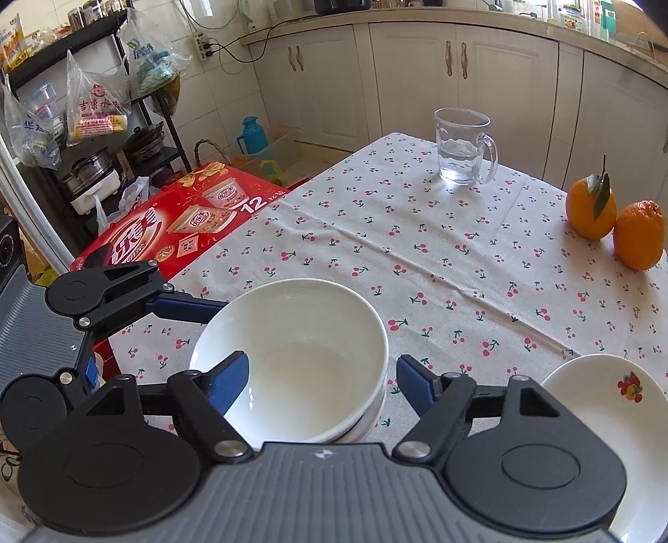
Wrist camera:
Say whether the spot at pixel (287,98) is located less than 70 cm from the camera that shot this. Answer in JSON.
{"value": false}
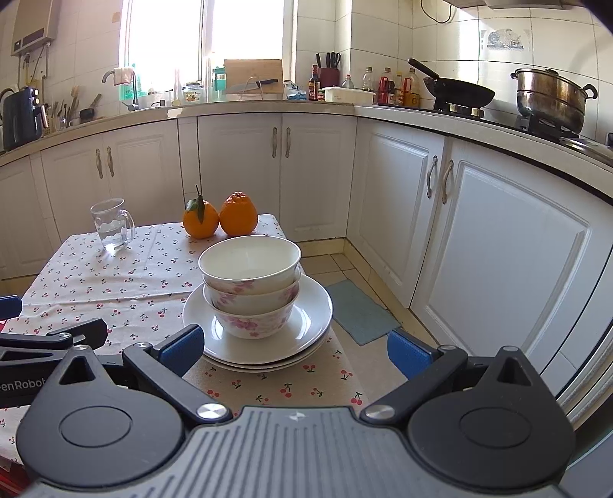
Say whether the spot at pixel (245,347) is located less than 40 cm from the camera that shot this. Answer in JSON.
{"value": true}
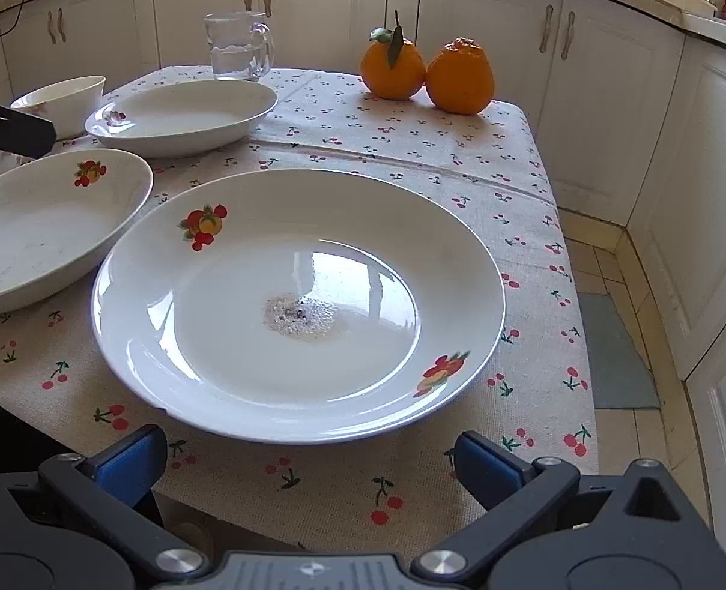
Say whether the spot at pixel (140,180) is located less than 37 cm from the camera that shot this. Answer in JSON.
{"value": true}
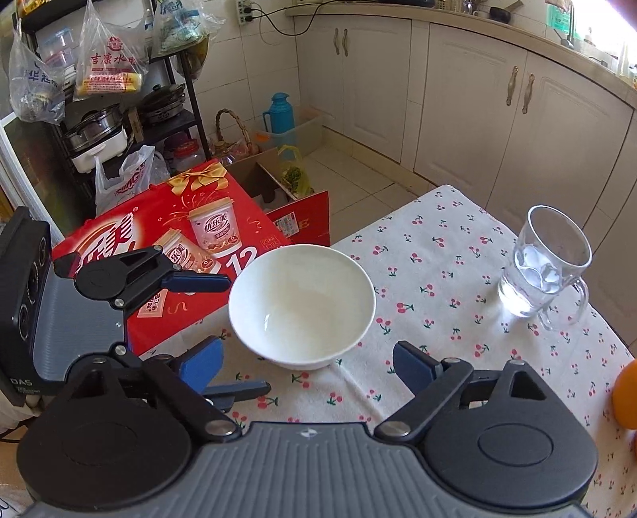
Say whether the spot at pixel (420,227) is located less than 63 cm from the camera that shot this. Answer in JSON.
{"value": true}
